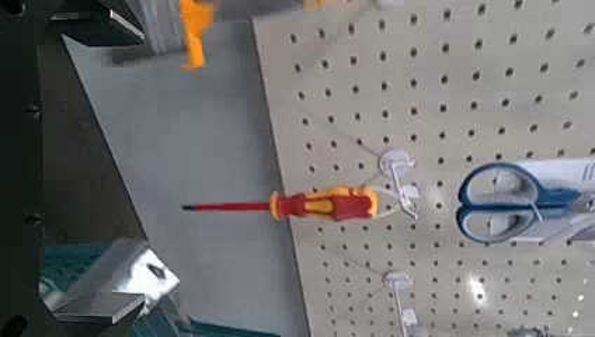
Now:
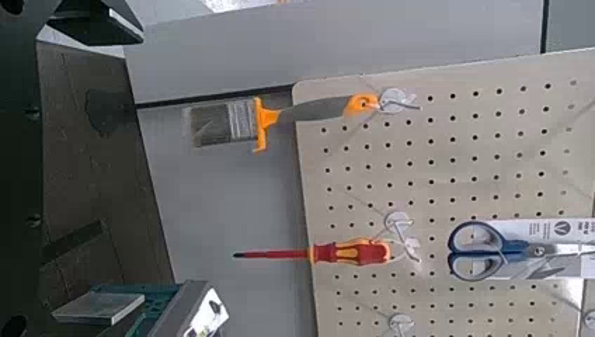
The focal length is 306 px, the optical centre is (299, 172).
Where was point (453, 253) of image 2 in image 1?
[465, 207]
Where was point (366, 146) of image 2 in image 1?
[353, 60]
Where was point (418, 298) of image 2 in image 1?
[420, 254]
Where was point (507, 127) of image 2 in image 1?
[568, 18]
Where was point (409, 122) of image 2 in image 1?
[414, 20]
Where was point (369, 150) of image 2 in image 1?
[357, 66]
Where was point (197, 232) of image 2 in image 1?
[158, 178]
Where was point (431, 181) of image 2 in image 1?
[443, 107]
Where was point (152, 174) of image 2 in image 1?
[95, 110]
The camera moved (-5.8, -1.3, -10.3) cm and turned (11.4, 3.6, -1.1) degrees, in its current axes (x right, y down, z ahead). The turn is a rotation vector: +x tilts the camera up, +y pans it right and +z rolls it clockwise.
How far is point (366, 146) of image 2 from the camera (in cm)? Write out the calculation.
In image 1: (353, 60)
Lens distortion: small
Without the rotation = (353, 60) rotated by (-11.4, -3.6, 1.1) degrees = (333, 127)
Parallax in x = 333 - 366 = -33 px
Pixels from centre = 333 - 299 = 34 px
Depth = (focal length * move right - pixels from centre * move ahead) / parallax = (306 * (-5.8) - 34 * (-10.3)) / (-33) = (-1774.8 - (-350.2)) / (-33) = -1424.6 / (-33) = 43.2 cm
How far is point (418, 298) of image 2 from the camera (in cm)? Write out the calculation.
In image 1: (420, 254)
Lens distortion: small
Without the rotation = (420, 254) rotated by (-11.4, -3.6, 1.1) degrees = (404, 323)
Parallax in y = 323 - 298 = 25 px
Pixels from centre = 323 - 172 = 151 px
Depth = (focal length * move down - pixels from centre * move ahead) / parallax = (306 * (-1.3) - 151 * (-10.3)) / 25 = (-397.8 - (-1555.3)) / 25 = 1157.5 / 25 = 46.3 cm
